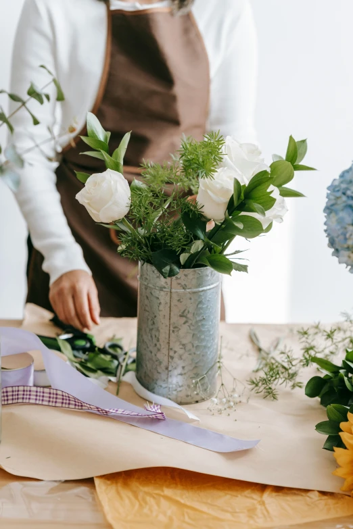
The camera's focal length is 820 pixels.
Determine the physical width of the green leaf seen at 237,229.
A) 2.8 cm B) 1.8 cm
A)
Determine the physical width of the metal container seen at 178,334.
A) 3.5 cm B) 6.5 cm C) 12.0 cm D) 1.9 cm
C)
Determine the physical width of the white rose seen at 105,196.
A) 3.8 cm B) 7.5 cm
B)
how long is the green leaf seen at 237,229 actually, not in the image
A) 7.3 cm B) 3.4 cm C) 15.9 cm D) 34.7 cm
A)
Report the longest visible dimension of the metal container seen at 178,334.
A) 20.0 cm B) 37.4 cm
A)
